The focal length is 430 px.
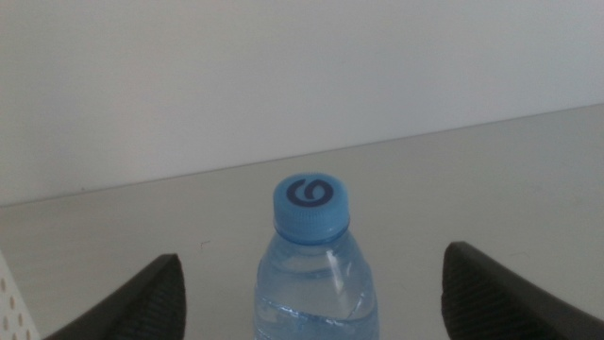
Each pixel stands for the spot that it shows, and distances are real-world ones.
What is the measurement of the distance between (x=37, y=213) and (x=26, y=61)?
152 millimetres

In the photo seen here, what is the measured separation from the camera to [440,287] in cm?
33.7

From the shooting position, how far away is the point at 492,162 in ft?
1.594

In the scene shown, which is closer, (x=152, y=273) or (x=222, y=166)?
(x=152, y=273)

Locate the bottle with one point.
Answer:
(313, 269)

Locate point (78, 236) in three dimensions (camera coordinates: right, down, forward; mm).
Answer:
(-213, 60, 402)

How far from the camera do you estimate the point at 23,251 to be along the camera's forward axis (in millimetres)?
386

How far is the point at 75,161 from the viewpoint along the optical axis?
441mm

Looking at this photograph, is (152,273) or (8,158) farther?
(8,158)

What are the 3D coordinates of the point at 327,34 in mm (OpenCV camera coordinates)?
(22, -139, 432)

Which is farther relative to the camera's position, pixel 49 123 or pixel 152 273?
pixel 49 123

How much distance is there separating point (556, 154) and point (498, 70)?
118mm

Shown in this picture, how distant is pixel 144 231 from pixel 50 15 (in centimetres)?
20.3

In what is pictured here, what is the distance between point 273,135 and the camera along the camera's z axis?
19.00 inches

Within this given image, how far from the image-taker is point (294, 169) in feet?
1.603

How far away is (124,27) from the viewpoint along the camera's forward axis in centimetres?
38.1

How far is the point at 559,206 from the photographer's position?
416mm

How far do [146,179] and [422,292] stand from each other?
0.313 m
